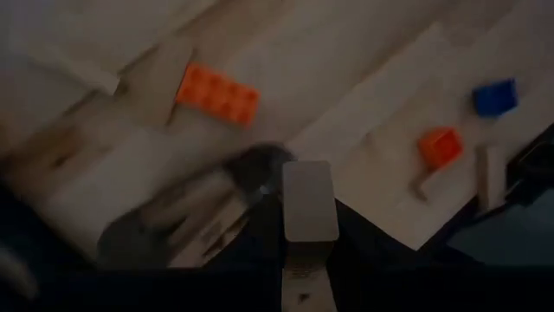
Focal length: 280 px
<question>Please say if the orange small brick near x=209, y=92 is on the left or right of the tool. Reply in plain English.</question>
<answer>With respect to the fingers, the orange small brick near x=209, y=92 is located on the left.</answer>
<question>In the direction the fingers point, how far is the orange small brick near x=209, y=92 ahead of the jaws? Round it. Reply in plain English.</question>
<answer>Projected onto the approach axis, the distance from the fingertips to the orange small brick near x=209, y=92 comes to 14 cm.</answer>
<question>Operator here: in the gripper camera, should I jog up or down to aim at the orange small brick near x=209, y=92? Reply in plain English.</question>
<answer>To face the orange small brick near x=209, y=92 head-on, the arm should shift in its camera frame up.</answer>
<question>Along the gripper's pointing direction, would the small blue studded plastic brick near x=495, y=96 lie beyond a 10 cm advance?</question>
<answer>Yes</answer>
<question>gripper has to go left to reach the small blue studded plastic brick near x=495, y=96?</question>
<answer>No</answer>
